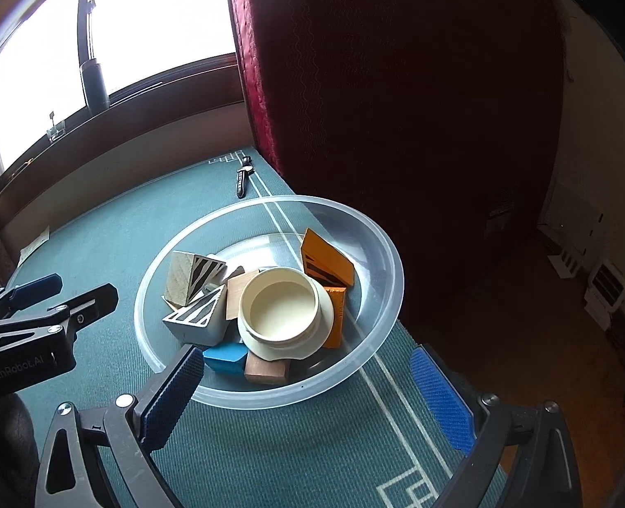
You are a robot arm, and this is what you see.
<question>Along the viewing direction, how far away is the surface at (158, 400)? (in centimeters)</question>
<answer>roughly 6.3 centimeters</answer>
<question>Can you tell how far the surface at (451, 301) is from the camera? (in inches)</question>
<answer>roughly 38.8 inches</answer>
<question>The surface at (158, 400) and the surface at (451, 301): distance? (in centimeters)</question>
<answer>roughly 115.0 centimeters</answer>
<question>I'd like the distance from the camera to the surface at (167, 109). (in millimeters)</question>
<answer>roughly 501 millimeters</answer>
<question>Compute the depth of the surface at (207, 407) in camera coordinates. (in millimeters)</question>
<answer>roughly 141 millimeters</answer>
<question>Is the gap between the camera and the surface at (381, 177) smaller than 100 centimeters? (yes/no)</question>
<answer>yes</answer>
